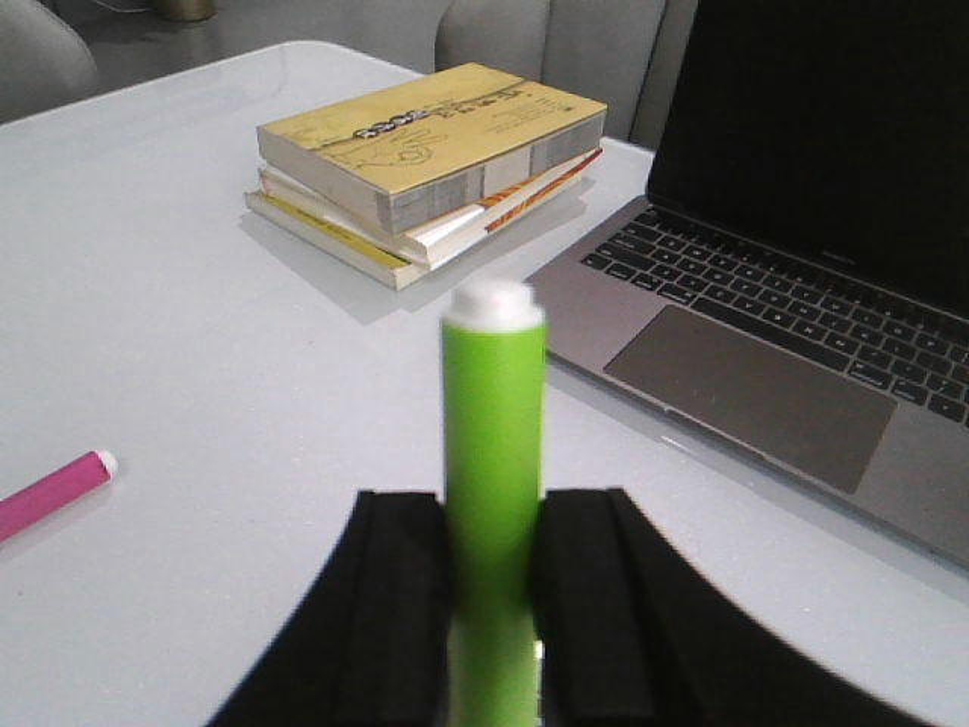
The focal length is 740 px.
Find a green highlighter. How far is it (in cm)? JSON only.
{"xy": [492, 332], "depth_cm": 9.3}
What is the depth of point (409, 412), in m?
0.397
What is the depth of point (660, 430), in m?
0.395
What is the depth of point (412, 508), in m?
0.106
